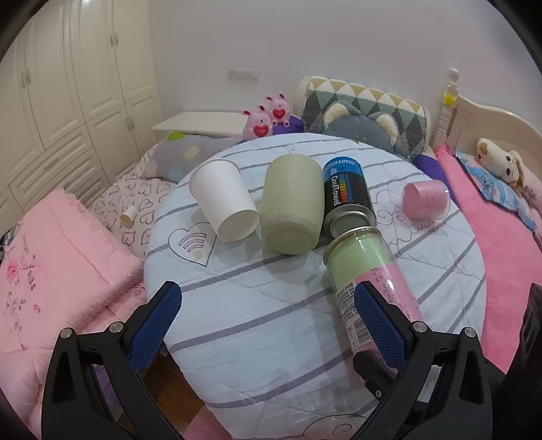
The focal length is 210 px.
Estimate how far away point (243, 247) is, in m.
0.239
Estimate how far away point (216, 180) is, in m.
0.233
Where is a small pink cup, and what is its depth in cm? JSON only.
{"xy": [426, 200], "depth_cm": 23.9}
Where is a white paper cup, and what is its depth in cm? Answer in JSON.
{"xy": [217, 187], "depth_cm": 22.9}
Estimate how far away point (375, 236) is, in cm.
17.4
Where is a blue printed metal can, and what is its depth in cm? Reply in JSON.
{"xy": [349, 205], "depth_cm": 21.0}
